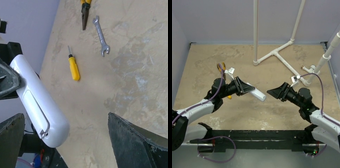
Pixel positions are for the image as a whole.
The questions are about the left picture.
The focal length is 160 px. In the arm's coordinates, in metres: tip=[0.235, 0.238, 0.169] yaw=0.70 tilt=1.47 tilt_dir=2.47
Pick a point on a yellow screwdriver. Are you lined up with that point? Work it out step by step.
Yellow screwdriver: at (74, 67)
Where the gripper would land, going straight down: (166, 135)
Offset right in the picture ≈ -0.177 m
Offset up in the picture ≈ 0.224 m
Picture right, in the arm's axes = (cos(yaw), sin(yaw)) = (cos(0.70), sin(0.70)) = (0.765, 0.644)
Picture up, in the arm's axes = (-sin(yaw), cos(yaw)) = (-0.644, 0.765)
Move = offset right * picture right + offset up * picture up = -0.177 * (0.765, 0.644) + 0.224 * (-0.644, 0.765) = (-0.280, 0.057) m
Goal = tip + move = (0.235, 0.238) + (-0.280, 0.057) = (-0.045, 0.295) m
Distance to move = sqrt((-0.280)^2 + 0.057^2) = 0.286 m
Lined up (within 0.02 m)? 0.286 >= 0.02, so no
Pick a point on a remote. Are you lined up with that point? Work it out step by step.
Remote: at (39, 99)
Where the gripper would land, going straight down: (166, 135)
Offset right in the picture ≈ -0.041 m
Offset up in the picture ≈ 0.033 m
Picture right, in the arm's axes = (cos(yaw), sin(yaw)) = (cos(0.70), sin(0.70)) = (0.765, 0.644)
Picture up, in the arm's axes = (-sin(yaw), cos(yaw)) = (-0.644, 0.765)
Move = offset right * picture right + offset up * picture up = -0.041 * (0.765, 0.644) + 0.033 * (-0.644, 0.765) = (-0.053, -0.001) m
Goal = tip + move = (0.235, 0.238) + (-0.053, -0.001) = (0.182, 0.237) m
Distance to move = sqrt((-0.053)^2 + (-0.001)^2) = 0.053 m
Lined up (within 0.02 m)? 0.053 >= 0.02, so no
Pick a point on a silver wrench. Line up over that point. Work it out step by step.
Silver wrench: at (101, 35)
Where the gripper would land, going straight down: (166, 135)
Offset right in the picture ≈ -0.069 m
Offset up in the picture ≈ 0.248 m
Picture right, in the arm's axes = (cos(yaw), sin(yaw)) = (cos(0.70), sin(0.70)) = (0.765, 0.644)
Picture up, in the arm's axes = (-sin(yaw), cos(yaw)) = (-0.644, 0.765)
Move = offset right * picture right + offset up * picture up = -0.069 * (0.765, 0.644) + 0.248 * (-0.644, 0.765) = (-0.212, 0.145) m
Goal = tip + move = (0.235, 0.238) + (-0.212, 0.145) = (0.023, 0.383) m
Distance to move = sqrt((-0.212)^2 + 0.145^2) = 0.257 m
Already lined up (within 0.02 m)? 0.257 >= 0.02, so no
